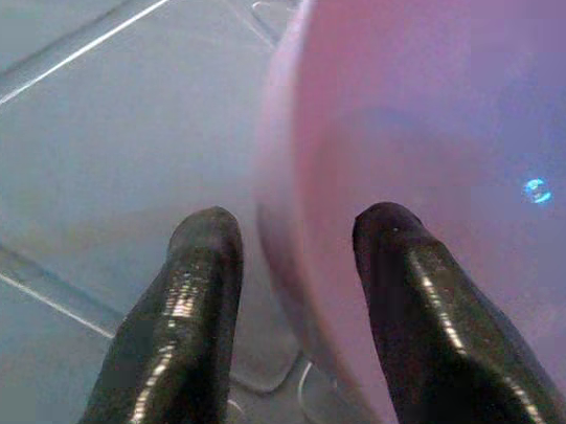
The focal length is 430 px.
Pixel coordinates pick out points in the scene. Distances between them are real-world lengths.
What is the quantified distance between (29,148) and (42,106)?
1.2 cm

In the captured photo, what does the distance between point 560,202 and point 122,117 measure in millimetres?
153

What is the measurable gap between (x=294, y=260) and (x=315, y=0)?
5.0 cm

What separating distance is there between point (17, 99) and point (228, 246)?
0.06 meters

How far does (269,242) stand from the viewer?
94 mm

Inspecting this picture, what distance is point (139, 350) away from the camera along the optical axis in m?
0.06

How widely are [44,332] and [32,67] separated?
0.07 metres

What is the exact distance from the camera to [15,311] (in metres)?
0.08

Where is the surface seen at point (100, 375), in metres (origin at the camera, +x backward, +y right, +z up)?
(-0.065, -0.029, -0.025)

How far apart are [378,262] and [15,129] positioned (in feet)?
0.28

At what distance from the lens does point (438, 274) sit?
0.226 ft

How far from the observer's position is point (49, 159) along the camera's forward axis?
97mm

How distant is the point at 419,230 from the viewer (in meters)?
0.08

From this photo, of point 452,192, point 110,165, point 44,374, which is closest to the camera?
point 44,374

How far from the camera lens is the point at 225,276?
0.07m

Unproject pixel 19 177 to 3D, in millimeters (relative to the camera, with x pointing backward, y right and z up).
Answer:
(-92, -60, 8)

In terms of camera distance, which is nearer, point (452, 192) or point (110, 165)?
point (110, 165)

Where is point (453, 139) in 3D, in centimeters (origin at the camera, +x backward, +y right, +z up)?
(-14.6, 5.8, 2.5)

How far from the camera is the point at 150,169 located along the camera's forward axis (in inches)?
4.17

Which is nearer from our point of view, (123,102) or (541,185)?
(123,102)

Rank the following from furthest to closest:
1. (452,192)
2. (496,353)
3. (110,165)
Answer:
1. (452,192)
2. (110,165)
3. (496,353)

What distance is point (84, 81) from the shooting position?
108mm
